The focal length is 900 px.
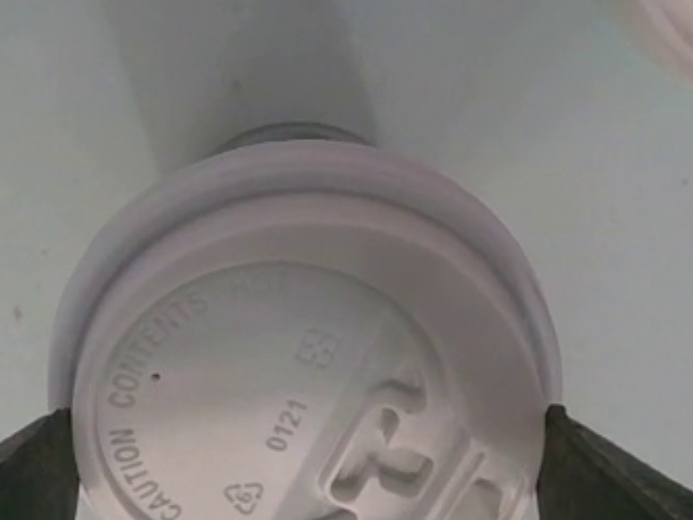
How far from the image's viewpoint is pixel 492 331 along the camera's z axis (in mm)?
140

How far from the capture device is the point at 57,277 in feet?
0.803

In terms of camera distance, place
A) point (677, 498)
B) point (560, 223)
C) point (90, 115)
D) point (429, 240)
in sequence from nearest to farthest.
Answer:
point (677, 498) < point (429, 240) < point (90, 115) < point (560, 223)

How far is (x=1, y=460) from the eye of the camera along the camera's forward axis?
11.7 centimetres

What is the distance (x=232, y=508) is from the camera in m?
0.146

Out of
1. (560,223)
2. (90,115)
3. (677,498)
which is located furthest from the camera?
(560,223)

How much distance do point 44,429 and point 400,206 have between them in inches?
2.49

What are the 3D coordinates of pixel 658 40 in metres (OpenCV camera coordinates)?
(0.073, -0.051, 0.216)

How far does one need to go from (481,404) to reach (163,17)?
139mm

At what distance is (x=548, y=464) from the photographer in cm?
14.2

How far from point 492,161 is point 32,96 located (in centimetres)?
12.3

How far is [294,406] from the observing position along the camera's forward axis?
0.142 meters

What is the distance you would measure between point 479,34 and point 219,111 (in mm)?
71

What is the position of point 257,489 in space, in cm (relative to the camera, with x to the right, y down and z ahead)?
(-1.5, 3.8, 14.6)

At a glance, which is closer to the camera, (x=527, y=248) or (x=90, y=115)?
(x=90, y=115)

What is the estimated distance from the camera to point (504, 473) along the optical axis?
148mm

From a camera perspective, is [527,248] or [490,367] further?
[527,248]

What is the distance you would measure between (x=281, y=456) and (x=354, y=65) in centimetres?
12.7

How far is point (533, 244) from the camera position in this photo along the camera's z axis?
26.0 cm

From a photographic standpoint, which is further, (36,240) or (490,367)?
(36,240)

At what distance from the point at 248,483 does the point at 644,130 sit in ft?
0.539

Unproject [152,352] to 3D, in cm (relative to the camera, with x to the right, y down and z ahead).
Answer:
(-3.0, 1.5, 13.8)

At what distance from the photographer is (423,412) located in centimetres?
14.4
